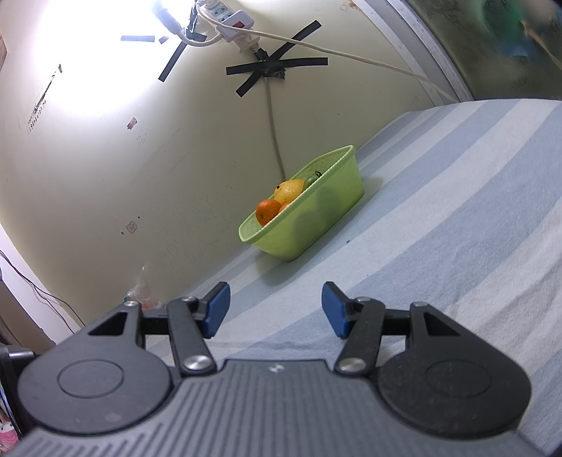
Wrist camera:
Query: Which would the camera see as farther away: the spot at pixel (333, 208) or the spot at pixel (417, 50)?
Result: the spot at pixel (417, 50)
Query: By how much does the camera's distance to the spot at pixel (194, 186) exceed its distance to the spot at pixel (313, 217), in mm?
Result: ~268mm
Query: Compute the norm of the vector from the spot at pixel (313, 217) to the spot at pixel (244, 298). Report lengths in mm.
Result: ~125mm
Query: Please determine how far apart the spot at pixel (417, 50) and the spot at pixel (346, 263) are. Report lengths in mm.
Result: ~470mm
